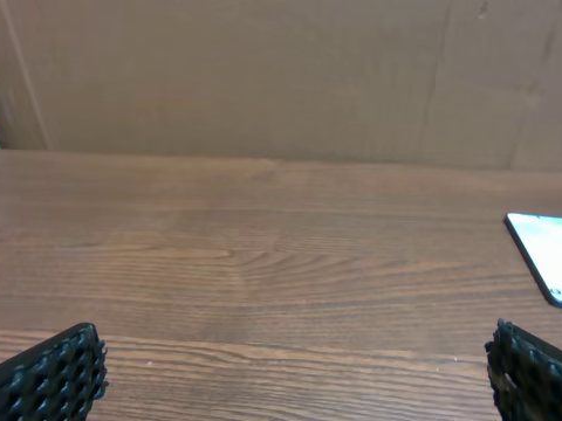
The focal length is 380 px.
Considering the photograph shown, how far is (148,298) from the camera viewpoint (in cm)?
34.5

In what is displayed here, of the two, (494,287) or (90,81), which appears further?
(90,81)

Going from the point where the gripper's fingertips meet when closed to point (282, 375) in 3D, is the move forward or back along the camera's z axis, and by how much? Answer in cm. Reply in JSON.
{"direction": "forward", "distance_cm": 18.2}

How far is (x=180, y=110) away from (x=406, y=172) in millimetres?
371

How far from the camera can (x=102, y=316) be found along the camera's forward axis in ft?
1.072

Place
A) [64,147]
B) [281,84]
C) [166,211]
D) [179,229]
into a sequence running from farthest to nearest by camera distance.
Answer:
[64,147] > [281,84] > [166,211] > [179,229]

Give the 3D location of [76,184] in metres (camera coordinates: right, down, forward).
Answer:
(-0.290, -0.037, 0.543)

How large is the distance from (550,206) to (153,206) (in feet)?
1.706

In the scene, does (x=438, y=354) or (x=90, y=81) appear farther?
(x=90, y=81)

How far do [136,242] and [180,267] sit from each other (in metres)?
0.072

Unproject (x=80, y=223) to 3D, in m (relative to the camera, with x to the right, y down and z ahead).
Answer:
(-0.238, 0.016, 0.453)

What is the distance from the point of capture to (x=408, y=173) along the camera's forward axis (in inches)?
22.78

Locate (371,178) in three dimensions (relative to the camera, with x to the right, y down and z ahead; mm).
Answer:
(135, -48, 565)

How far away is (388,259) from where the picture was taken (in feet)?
1.299

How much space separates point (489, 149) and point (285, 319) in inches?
18.20

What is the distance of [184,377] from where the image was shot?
27.6 cm

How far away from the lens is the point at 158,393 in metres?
0.264

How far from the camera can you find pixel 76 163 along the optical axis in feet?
1.996

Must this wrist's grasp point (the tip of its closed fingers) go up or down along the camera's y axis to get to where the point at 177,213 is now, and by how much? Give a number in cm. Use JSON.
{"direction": "up", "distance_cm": 3.0}

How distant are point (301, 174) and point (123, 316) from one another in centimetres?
32.9

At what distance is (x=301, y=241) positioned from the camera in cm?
42.3

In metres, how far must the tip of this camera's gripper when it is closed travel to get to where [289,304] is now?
0.250

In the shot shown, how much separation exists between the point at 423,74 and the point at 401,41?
58mm

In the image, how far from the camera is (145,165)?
1.970ft

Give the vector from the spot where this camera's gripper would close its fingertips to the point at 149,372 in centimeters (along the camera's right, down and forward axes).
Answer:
(-9.7, 8.5, 18.4)

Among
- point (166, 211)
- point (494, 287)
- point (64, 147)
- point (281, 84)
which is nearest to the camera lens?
point (494, 287)
